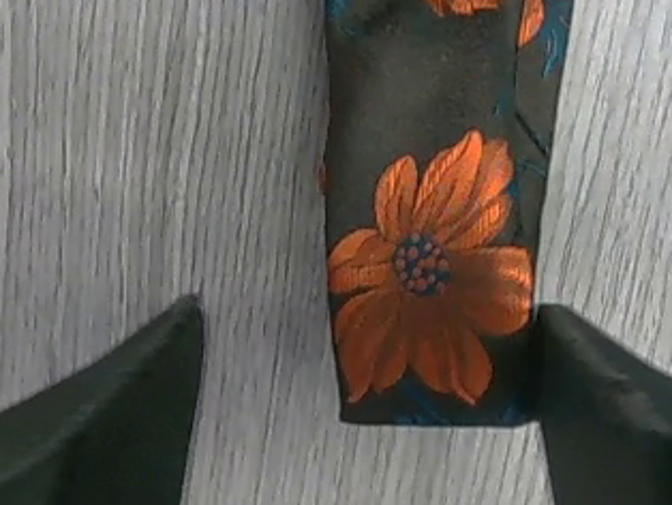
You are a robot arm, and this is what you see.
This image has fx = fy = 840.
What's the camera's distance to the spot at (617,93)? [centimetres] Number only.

16

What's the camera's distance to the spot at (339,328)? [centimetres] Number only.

14

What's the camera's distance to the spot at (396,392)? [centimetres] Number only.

14

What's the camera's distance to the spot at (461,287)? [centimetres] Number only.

14

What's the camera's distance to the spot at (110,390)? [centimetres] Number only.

11

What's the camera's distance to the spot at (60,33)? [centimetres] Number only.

17

